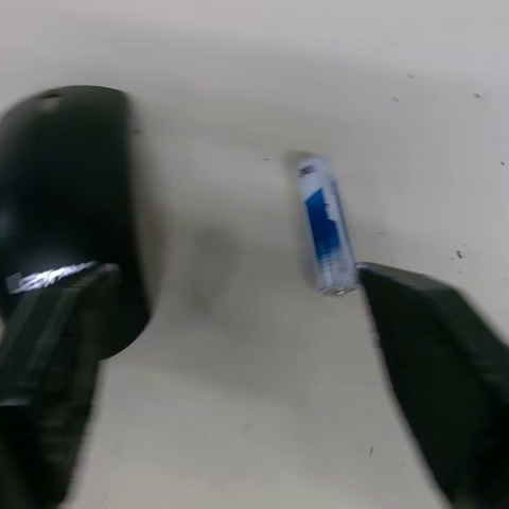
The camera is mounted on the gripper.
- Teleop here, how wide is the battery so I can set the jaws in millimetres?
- Approx. 12 mm
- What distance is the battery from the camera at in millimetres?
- Approx. 137 mm
